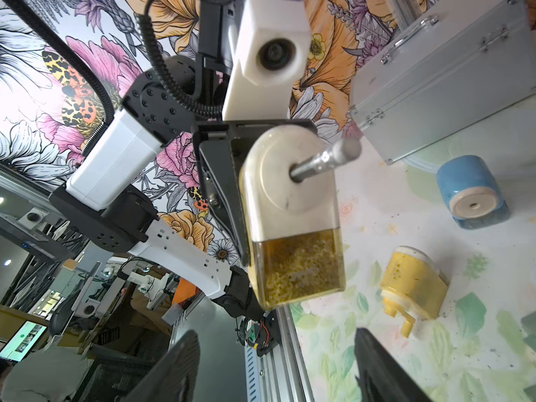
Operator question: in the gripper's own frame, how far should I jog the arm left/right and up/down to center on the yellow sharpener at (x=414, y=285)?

171mm to the right; 116mm down

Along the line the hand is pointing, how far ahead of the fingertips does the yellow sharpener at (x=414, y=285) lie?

151mm

